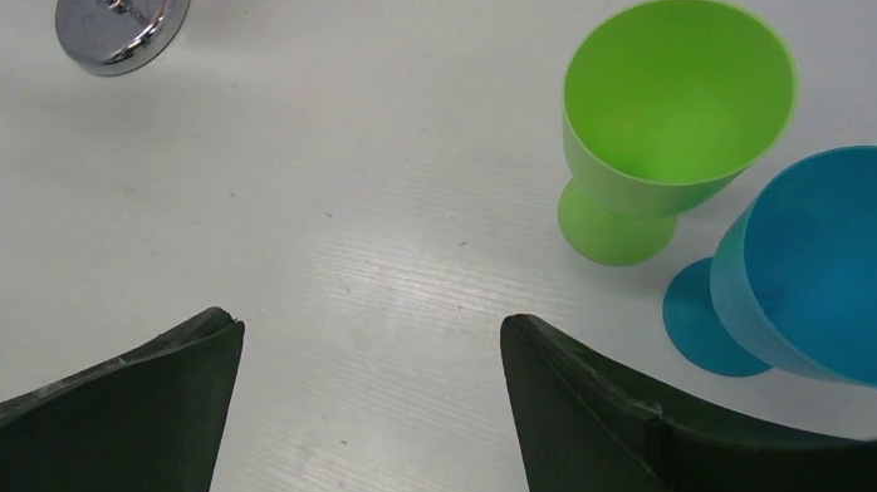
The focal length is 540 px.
**Question:** is the green cup at (680, 83) on the left or right of the robot's hand in this shot?
**Answer:** Right.

**Question:** From the blue cup at (794, 305), in which camera directions and by how much does the green cup at (680, 83) lie? Left/right, up/down, forward/back please.
**Answer:** 0.073 metres left; 0.105 metres up; 0.025 metres back.

